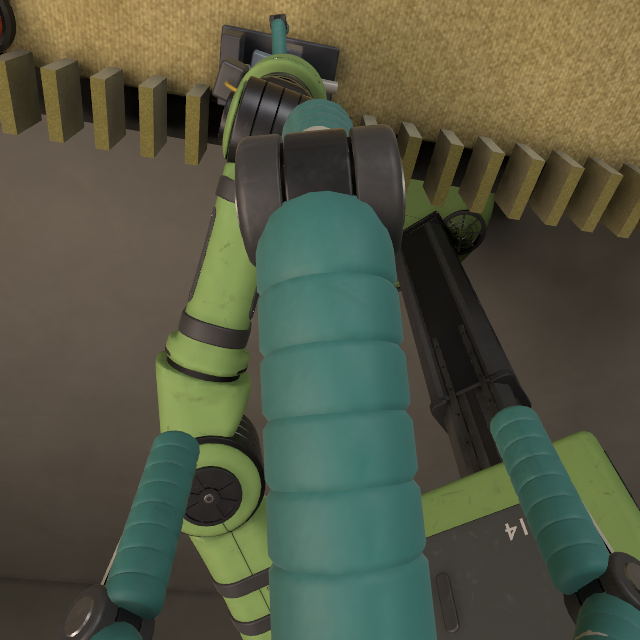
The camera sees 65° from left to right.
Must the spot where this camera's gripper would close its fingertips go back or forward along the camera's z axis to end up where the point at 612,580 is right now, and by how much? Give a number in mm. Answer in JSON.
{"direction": "back", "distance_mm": 29}

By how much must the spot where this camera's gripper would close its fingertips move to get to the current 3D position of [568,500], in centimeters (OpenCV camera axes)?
(5.4, 3.3, -1.5)

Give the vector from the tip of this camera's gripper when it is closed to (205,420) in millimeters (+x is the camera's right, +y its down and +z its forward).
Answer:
(-93, 68, 255)

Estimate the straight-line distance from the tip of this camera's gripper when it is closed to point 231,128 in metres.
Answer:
0.269

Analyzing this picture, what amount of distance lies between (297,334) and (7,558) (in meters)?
3.526

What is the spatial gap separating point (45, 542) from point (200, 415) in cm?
293.6

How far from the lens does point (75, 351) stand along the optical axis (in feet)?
6.319

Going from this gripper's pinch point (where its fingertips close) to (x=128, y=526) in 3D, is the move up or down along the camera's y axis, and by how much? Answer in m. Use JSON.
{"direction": "down", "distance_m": 0.042}

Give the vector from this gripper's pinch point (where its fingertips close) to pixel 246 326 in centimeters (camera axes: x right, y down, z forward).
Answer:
(-6.1, -0.5, 25.3)

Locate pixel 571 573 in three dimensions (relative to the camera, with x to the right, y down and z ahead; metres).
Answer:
(0.054, 0.054, 0.107)

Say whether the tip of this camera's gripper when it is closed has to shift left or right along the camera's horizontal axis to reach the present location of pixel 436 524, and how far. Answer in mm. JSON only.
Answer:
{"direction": "right", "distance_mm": 118}

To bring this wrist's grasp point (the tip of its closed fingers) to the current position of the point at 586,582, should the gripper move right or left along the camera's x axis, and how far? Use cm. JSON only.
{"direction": "right", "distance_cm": 5.3}

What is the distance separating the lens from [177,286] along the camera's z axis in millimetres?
1759

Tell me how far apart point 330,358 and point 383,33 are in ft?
2.153

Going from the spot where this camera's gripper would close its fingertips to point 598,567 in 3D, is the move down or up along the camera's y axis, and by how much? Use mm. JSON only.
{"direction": "down", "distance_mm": 43}

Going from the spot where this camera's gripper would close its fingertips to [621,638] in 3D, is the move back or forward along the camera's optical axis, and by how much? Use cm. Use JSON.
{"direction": "back", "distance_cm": 3.9}

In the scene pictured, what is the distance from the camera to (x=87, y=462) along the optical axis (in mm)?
2316

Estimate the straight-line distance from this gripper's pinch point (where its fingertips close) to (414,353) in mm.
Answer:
1862

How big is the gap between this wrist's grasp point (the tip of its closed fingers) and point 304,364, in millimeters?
91

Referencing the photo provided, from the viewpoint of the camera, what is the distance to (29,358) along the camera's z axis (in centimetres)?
194.4
